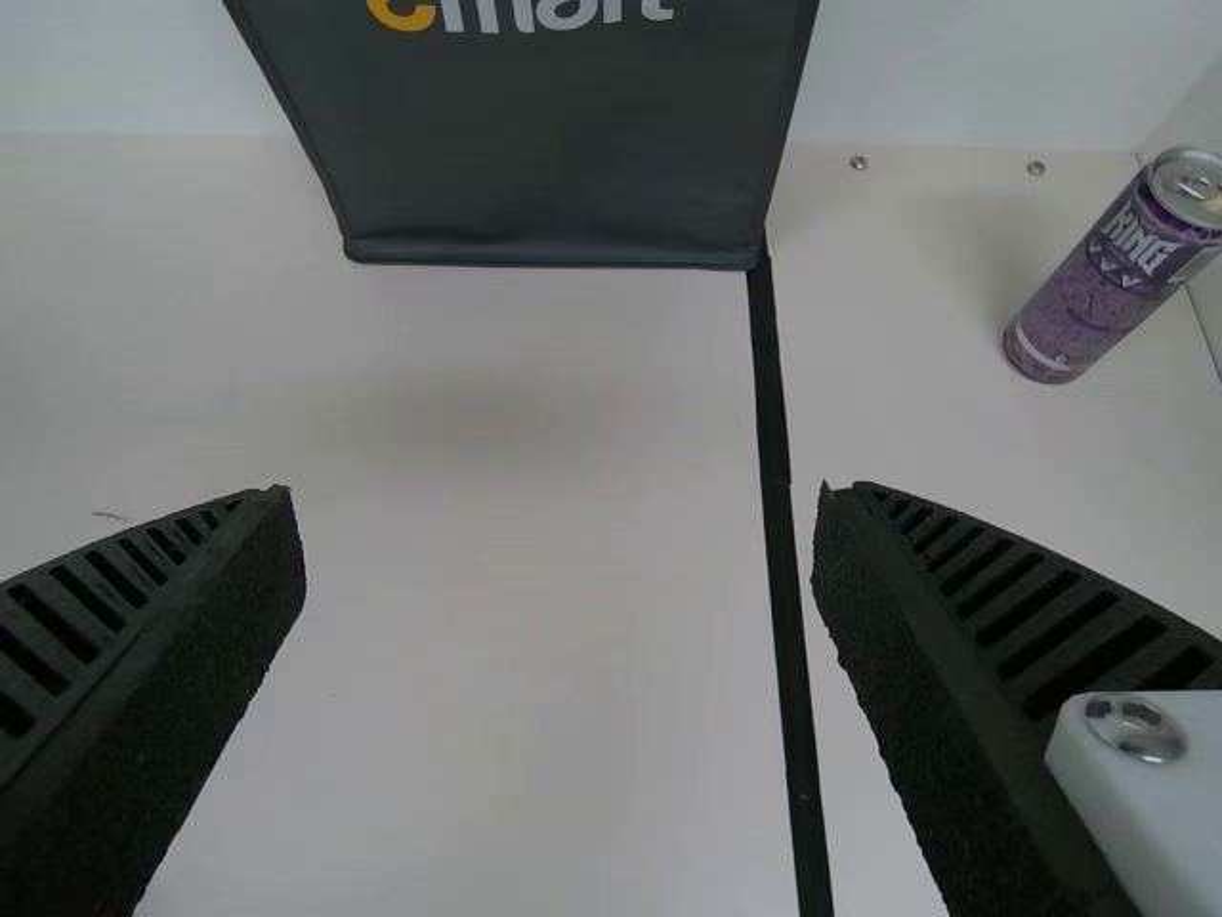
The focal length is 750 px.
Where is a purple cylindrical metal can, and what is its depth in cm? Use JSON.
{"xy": [1108, 287], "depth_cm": 41.5}
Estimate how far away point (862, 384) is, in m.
0.500
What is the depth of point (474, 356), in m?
0.505
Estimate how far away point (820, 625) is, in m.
0.432
